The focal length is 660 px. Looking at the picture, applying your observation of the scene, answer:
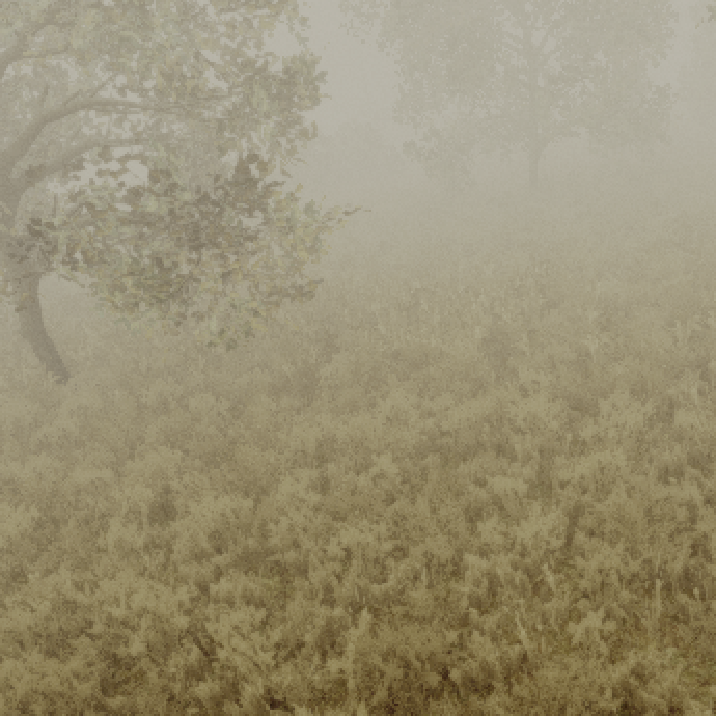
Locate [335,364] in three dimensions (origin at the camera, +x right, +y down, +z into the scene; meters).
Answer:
(-0.29, 0.14, 9.74)

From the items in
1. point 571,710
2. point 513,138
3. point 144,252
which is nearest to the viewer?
point 571,710

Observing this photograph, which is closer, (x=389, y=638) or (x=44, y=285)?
(x=389, y=638)

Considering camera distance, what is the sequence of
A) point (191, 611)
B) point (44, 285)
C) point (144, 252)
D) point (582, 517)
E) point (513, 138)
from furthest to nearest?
point (513, 138)
point (44, 285)
point (144, 252)
point (191, 611)
point (582, 517)

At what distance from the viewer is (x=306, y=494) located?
718 centimetres

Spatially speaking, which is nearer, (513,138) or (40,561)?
(40,561)

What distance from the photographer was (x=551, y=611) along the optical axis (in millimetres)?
4739

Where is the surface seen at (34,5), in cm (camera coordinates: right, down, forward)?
(-398, -433, 941)

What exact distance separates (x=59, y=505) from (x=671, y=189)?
634 inches

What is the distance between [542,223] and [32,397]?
462 inches

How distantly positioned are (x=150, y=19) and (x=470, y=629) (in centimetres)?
847

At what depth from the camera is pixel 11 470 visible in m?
8.77

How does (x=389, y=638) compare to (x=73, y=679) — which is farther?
(x=73, y=679)

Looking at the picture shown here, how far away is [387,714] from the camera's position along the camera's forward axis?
14.3ft

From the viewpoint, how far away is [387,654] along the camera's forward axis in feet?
14.9

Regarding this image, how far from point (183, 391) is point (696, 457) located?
7.05 metres

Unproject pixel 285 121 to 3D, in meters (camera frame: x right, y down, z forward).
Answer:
(-1.12, -3.81, 11.68)

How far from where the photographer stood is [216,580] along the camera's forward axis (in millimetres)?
6232

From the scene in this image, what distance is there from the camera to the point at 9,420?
10.1 metres

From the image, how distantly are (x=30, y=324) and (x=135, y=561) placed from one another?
670 centimetres

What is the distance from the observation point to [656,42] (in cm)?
1769

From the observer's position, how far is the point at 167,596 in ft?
17.3

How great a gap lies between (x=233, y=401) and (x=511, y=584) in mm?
6155
